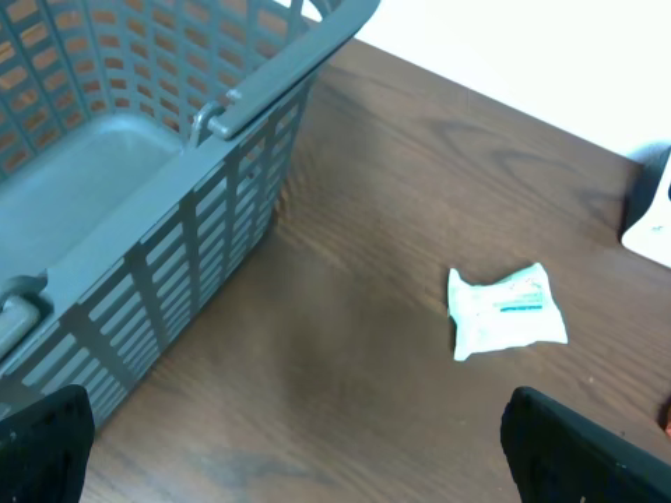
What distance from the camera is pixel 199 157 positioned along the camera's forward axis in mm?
176

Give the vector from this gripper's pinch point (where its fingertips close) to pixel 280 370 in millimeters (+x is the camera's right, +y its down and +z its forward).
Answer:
(-42, 75, 317)

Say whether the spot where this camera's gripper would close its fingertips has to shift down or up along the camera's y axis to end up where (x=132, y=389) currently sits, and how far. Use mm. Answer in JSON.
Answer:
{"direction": "down", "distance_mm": 79}

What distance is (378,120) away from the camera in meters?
0.584

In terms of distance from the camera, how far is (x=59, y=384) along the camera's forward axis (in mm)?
210

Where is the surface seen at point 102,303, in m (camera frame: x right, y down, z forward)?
(-0.106, 0.024, 0.197)

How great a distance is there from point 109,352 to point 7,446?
0.202 m

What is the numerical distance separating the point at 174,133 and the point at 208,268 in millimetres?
220

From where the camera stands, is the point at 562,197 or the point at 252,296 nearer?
the point at 252,296

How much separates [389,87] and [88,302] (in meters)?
0.530

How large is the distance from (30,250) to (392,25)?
528 mm

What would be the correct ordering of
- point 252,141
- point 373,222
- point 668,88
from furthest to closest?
point 668,88
point 373,222
point 252,141

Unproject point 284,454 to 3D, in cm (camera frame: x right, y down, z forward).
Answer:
(-4.4, 17.1, 37.8)

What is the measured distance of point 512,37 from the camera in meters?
0.579

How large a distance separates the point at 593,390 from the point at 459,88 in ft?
1.347

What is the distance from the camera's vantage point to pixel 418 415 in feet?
1.367

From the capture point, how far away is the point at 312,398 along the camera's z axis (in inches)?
15.94

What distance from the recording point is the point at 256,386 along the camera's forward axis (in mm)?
400

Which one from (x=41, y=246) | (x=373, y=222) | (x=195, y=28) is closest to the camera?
(x=195, y=28)

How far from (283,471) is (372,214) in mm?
277

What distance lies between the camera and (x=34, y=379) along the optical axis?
18.0 centimetres

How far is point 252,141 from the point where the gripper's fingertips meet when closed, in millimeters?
175

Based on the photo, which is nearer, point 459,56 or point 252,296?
point 252,296

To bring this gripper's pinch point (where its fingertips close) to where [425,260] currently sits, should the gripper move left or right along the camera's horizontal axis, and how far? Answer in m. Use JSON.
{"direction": "right", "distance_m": 0.104}

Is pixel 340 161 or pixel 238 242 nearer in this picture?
pixel 238 242

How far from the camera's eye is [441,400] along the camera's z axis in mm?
427

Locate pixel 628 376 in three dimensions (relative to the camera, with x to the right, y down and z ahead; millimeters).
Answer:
(290, 125, 476)
